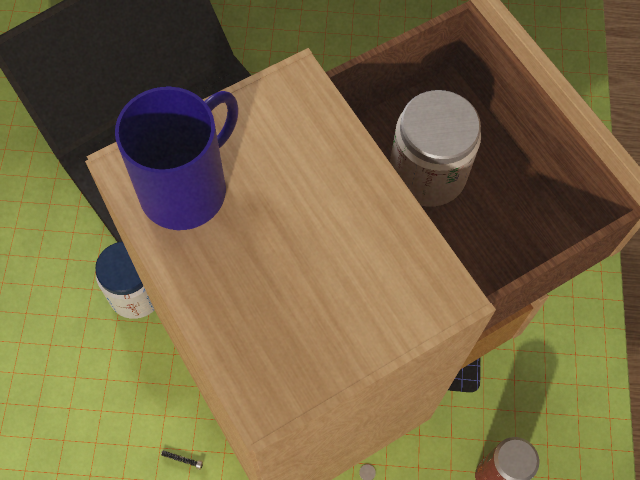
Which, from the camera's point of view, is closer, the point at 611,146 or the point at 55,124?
the point at 611,146

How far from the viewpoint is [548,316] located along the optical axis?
124.5cm

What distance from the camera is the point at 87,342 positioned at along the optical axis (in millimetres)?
1219

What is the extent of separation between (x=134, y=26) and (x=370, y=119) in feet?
1.531

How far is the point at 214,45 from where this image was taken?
137.6 cm

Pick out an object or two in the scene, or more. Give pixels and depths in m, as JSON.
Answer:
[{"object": "can", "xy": [509, 461], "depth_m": 1.031}, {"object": "jar", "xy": [122, 283], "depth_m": 1.143}]

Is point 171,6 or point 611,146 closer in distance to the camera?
point 611,146

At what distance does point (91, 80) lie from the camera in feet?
4.259

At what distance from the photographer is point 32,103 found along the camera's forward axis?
4.157ft

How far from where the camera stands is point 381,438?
1.078 meters

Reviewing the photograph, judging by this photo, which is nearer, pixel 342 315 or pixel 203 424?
pixel 342 315

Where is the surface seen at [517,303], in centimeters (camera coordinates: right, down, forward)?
(19.8, 6.4, 89.2)

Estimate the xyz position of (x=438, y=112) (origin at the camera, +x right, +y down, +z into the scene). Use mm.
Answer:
(120, -129, 897)

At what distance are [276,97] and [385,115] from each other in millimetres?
198

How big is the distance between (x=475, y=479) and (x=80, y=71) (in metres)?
0.790

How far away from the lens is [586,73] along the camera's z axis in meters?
1.409

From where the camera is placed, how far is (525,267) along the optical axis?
949 millimetres

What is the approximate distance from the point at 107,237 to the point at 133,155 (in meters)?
0.531
